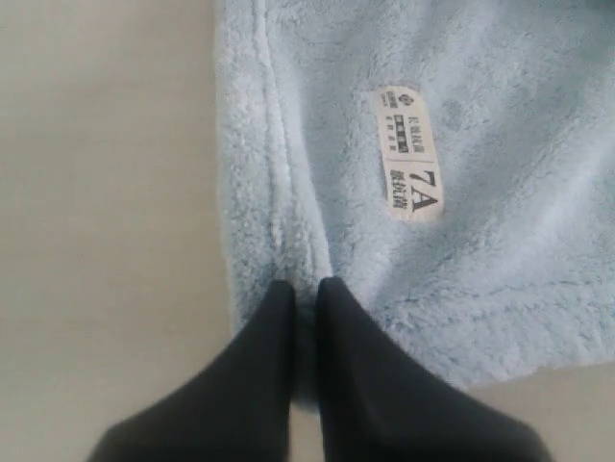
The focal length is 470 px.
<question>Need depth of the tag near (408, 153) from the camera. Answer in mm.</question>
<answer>185 mm</answer>
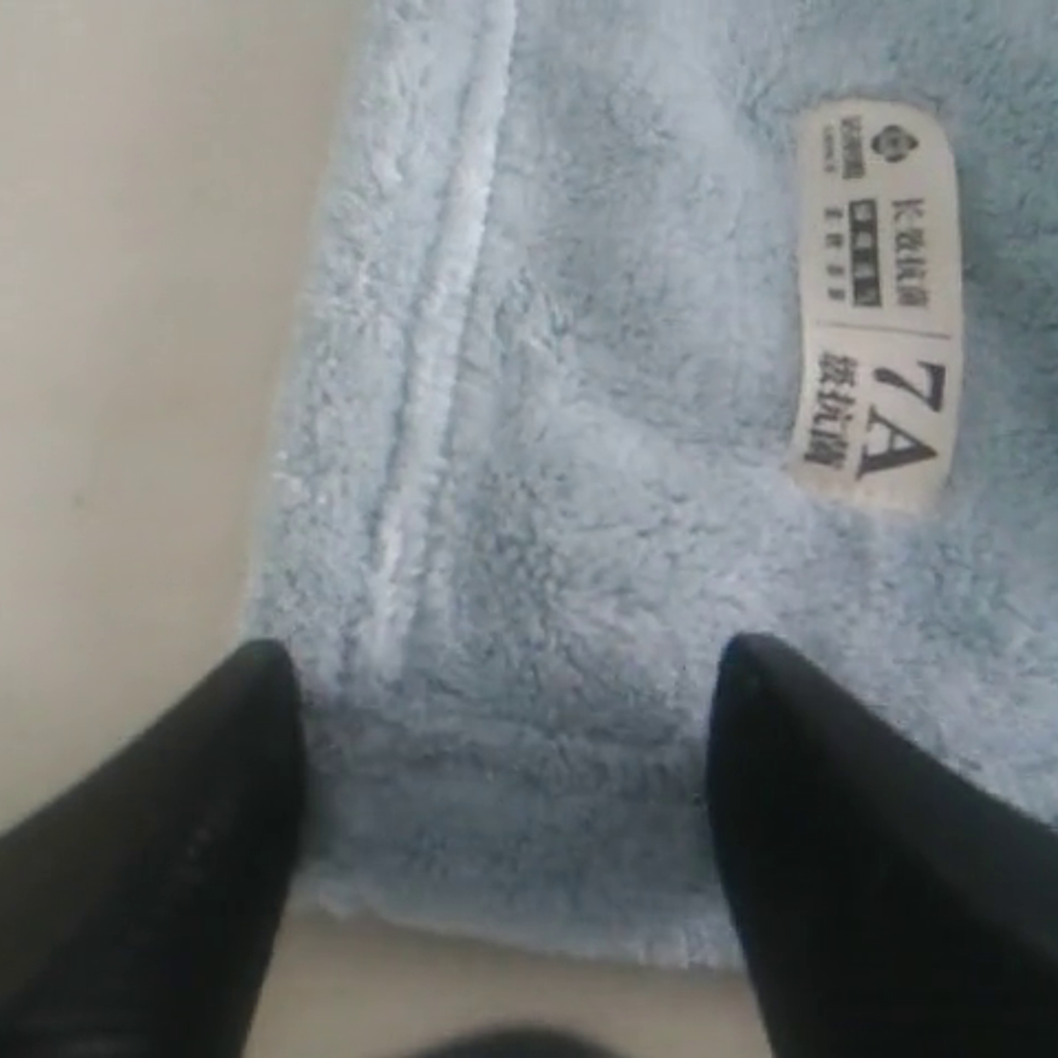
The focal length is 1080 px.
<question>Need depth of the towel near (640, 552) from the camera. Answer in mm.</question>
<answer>130 mm</answer>
